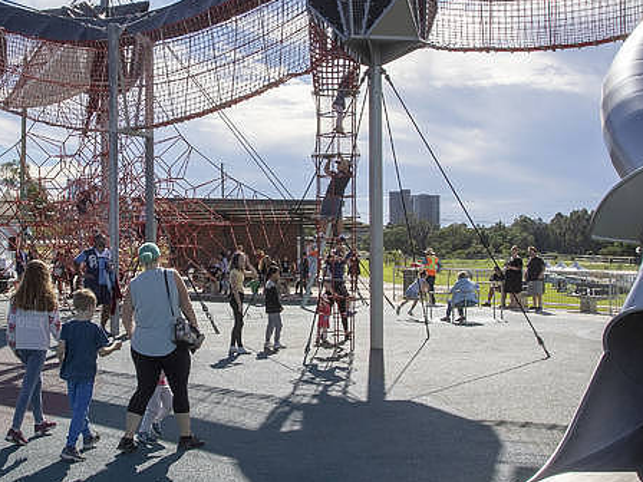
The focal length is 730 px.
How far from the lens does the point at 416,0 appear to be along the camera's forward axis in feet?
36.9

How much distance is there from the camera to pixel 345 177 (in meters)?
12.9

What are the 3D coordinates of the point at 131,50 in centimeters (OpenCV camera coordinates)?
(-447, -447, 1681)

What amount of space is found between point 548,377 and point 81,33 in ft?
42.3

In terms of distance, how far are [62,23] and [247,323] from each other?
27.1ft

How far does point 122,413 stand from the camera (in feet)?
24.8

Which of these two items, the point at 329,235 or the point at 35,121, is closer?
the point at 329,235

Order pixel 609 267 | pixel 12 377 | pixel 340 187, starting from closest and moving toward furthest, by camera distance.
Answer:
pixel 12 377, pixel 340 187, pixel 609 267

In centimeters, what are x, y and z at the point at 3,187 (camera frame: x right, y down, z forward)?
(-1040, -176, 2327)

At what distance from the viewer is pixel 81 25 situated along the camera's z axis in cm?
1659

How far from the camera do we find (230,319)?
1708 cm

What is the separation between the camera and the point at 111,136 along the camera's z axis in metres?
13.8

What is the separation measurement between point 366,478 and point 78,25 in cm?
1448

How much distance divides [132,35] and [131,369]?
8990 millimetres

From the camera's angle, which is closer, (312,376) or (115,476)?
(115,476)

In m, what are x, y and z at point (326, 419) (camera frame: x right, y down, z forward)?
(0.04, 1.78, 7.30)

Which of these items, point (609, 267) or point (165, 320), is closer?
point (165, 320)

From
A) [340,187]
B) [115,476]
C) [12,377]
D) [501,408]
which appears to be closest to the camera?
[115,476]

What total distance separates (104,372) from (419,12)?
23.5 feet

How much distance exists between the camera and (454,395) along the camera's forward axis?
333 inches

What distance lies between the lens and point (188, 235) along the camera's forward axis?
83.4 feet

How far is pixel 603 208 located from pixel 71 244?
17192mm

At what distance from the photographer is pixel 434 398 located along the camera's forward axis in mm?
8310
